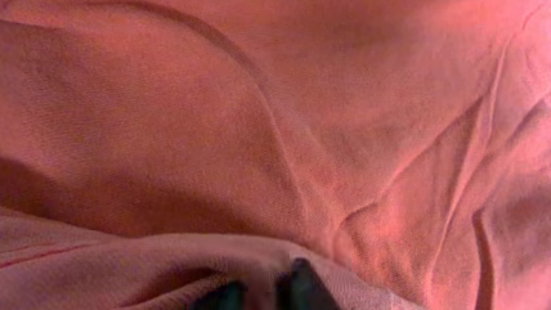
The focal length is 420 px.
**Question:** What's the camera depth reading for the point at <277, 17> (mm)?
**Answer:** The camera is 152 millimetres from the point at <277, 17>.

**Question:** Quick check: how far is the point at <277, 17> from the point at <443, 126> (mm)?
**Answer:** 85 millimetres or so.

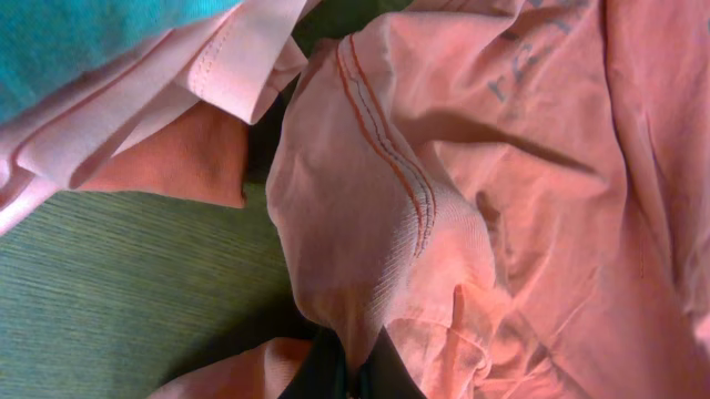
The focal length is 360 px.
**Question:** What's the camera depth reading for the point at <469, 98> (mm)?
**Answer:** The camera is 205 millimetres from the point at <469, 98>.

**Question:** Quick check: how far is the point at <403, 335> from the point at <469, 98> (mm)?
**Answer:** 143 millimetres or so.

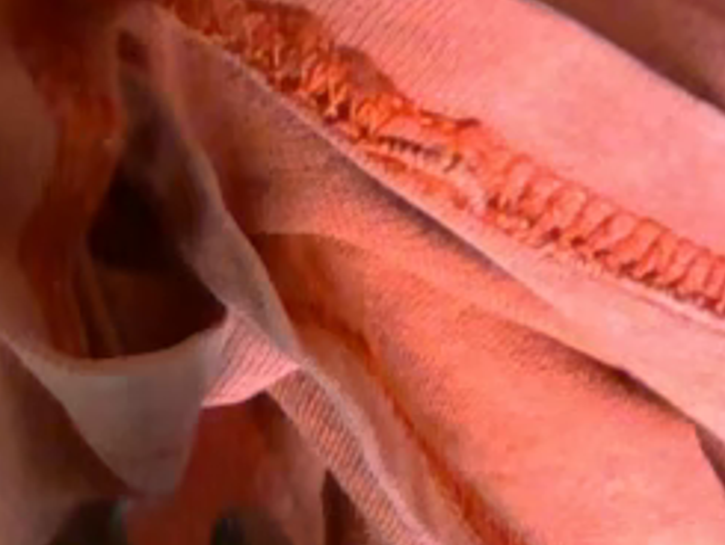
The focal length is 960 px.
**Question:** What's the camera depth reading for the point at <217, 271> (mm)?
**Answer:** The camera is 103 millimetres from the point at <217, 271>.

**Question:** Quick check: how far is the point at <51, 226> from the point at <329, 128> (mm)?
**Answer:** 31 millimetres or so.

